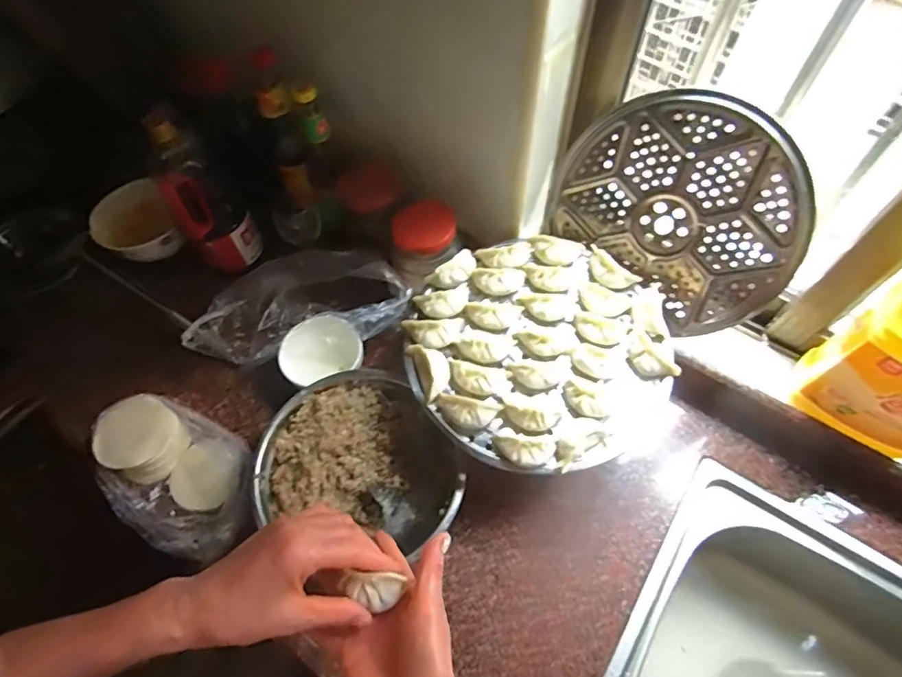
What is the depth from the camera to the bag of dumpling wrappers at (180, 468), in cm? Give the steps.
Opposite edges: (170, 398), (172, 555)
Physical span across the view ≈ 19.4 cm
Span in pixels = √((172 - 170)² + (555 - 398)²) = 157 px
Focal length ≈ 500 px
Distance = focal length · physical span / span in pixels = 500 · 19.4 / 157 = 61.8 cm
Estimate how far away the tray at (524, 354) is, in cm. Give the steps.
Opposite edges: (404, 366), (678, 366)
Physical span across the view ≈ 32.1 cm
Span in pixels = 678 - 404 = 274 px
Distance = focal length · physical span / span in pixels = 500 · 32.1 / 274 = 58.6 cm
